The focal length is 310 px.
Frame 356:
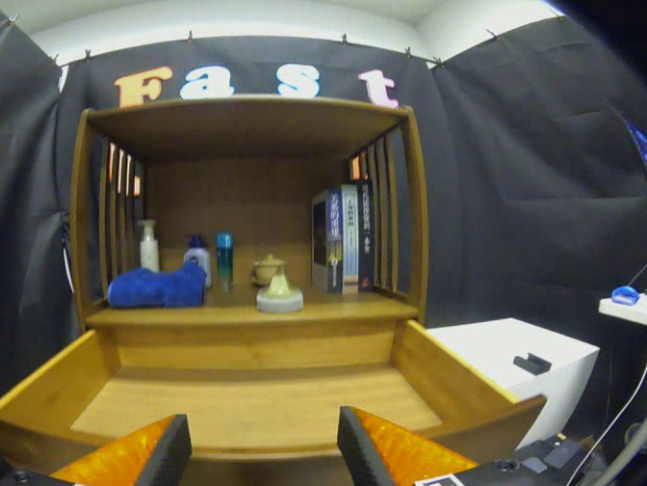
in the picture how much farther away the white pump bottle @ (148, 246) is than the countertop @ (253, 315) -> 18.6 cm
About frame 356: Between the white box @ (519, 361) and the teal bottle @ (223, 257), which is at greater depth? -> The teal bottle
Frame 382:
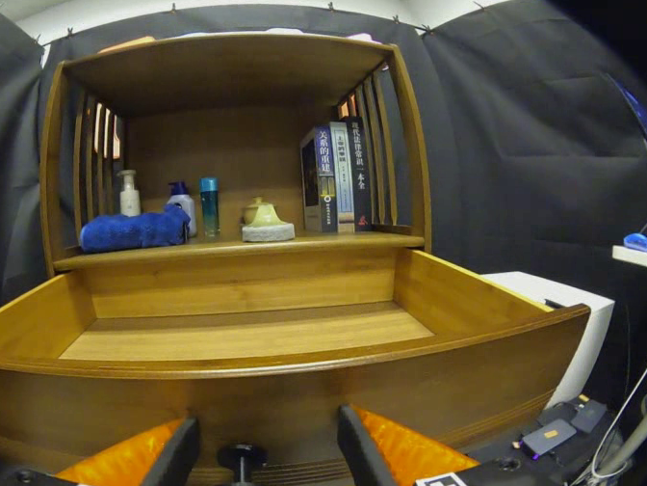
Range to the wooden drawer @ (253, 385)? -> 12.1 cm
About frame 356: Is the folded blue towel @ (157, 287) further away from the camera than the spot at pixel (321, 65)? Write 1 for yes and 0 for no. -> 0
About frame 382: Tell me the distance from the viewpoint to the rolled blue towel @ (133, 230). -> 41.4 cm
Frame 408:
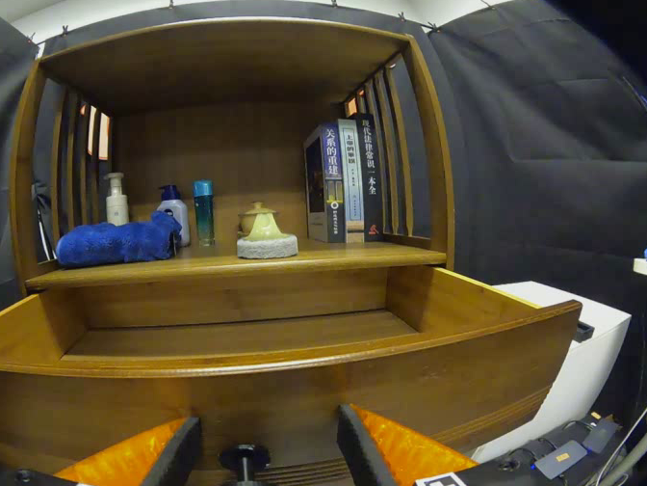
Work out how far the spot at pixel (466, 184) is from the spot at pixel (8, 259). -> 173.0 cm
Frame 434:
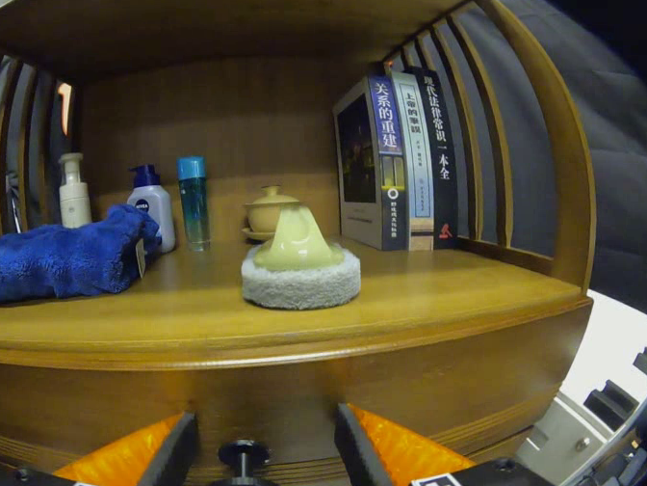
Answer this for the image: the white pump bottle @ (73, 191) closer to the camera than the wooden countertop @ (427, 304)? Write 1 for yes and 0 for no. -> 0
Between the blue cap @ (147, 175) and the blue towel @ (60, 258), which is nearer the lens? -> The blue towel
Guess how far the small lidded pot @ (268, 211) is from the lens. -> 43.0 cm
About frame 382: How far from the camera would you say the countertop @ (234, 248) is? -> 39.6 cm
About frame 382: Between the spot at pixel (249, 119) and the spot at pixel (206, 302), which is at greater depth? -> The spot at pixel (249, 119)
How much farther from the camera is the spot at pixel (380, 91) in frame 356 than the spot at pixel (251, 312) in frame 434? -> 117.0 cm
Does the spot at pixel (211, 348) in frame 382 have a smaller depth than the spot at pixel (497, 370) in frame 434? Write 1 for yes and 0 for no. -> 0
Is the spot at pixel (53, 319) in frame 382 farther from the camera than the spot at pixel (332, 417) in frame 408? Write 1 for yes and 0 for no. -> 1
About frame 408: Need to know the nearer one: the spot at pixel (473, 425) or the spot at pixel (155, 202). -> The spot at pixel (473, 425)
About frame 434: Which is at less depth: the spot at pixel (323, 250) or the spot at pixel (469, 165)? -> The spot at pixel (323, 250)
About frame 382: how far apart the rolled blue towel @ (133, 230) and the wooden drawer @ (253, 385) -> 40.4 cm
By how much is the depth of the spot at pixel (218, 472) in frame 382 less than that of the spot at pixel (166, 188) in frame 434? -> 32.8 cm
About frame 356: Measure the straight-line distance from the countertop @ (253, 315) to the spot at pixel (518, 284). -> 122.5 cm
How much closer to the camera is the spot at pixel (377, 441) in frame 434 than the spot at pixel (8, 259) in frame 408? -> 55.4 cm
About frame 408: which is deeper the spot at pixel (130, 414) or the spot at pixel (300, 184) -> The spot at pixel (300, 184)
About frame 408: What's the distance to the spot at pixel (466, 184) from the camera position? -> 109.7 cm
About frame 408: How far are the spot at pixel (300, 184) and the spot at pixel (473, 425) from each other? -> 64.0 cm
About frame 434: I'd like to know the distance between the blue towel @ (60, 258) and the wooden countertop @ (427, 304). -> 25.9 cm
